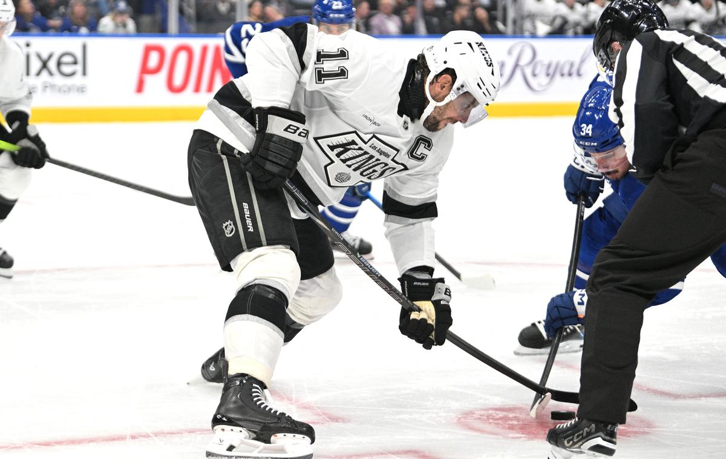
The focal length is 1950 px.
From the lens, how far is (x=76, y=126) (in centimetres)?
1714

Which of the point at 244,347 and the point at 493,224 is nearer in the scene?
the point at 244,347

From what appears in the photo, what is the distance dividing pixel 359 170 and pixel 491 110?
14.9m

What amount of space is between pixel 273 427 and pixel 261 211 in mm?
667

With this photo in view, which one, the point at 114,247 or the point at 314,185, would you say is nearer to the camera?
the point at 314,185

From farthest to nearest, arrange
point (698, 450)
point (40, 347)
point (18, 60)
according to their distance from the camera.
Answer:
1. point (18, 60)
2. point (40, 347)
3. point (698, 450)

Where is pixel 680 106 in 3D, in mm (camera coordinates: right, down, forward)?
(625, -241, 3824)

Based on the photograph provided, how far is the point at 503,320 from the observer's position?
23.9 ft

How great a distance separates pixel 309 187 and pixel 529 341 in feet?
5.43

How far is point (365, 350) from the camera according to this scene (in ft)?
21.0

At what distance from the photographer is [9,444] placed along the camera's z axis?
14.9ft

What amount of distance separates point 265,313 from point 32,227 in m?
6.25

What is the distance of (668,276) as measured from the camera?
3.81 m

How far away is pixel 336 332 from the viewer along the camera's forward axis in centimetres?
682

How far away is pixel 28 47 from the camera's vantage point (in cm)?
1650

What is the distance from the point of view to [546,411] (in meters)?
5.29

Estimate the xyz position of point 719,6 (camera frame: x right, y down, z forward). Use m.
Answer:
(4.26, -2.67, 23.30)

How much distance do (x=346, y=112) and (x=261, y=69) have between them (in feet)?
0.93

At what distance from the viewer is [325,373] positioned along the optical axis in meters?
5.87

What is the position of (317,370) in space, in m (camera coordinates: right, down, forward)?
(-0.14, 0.43, 5.92)

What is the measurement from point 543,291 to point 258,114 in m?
3.71

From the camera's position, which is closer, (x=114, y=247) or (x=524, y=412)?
(x=524, y=412)

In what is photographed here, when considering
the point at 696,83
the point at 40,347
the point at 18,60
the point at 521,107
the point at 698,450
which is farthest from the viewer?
the point at 521,107
